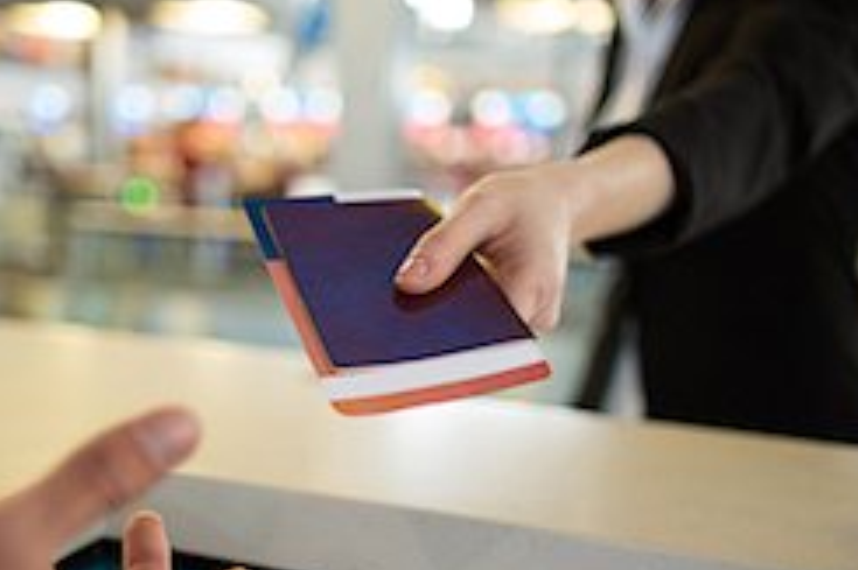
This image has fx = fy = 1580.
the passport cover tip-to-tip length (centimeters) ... 14.0
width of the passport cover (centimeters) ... 9.4
